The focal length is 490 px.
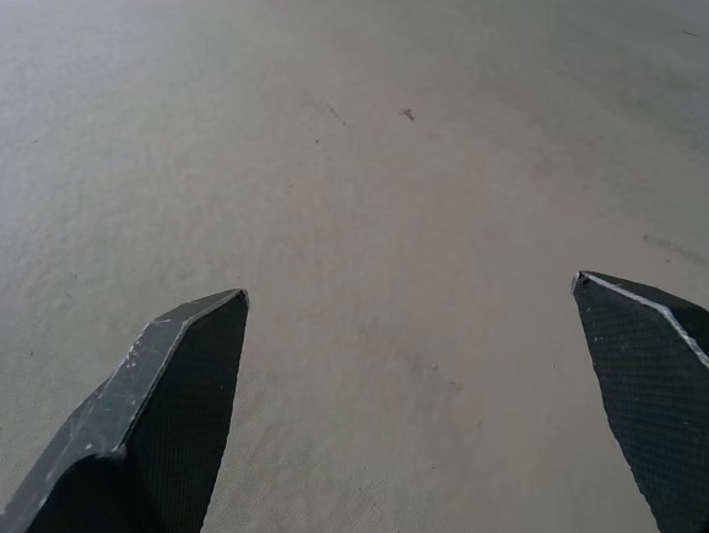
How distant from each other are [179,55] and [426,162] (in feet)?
0.415

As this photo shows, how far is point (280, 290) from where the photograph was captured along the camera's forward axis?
0.158 m

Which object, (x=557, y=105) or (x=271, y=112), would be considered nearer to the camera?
(x=271, y=112)

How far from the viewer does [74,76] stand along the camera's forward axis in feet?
0.681

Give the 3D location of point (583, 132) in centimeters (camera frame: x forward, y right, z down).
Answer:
(24.9, 11.9, -7.0)

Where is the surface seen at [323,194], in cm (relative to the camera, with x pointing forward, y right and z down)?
(18.9, -1.2, -2.8)

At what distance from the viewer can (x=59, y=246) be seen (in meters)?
0.155

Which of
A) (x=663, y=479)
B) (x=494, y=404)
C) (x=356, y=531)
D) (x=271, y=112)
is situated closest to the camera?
(x=663, y=479)

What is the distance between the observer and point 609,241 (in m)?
0.198

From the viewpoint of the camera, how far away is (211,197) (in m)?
0.178

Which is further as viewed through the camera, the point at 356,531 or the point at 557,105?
the point at 557,105

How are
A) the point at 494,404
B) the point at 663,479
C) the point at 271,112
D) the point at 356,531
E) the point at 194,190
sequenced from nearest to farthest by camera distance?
the point at 663,479, the point at 356,531, the point at 494,404, the point at 194,190, the point at 271,112

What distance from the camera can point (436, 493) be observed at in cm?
12.5

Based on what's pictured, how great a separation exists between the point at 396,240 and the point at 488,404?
0.223 feet

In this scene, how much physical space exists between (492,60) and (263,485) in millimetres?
256

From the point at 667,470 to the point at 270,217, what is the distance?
0.141m

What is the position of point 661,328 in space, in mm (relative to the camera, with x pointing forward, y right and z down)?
(70, 46, 9)

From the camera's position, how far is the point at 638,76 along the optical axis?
30.0cm

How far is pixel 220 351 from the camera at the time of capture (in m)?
0.087

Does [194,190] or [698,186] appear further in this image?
[698,186]

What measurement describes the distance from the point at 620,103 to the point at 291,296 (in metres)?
0.234

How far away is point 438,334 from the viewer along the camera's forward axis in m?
0.157
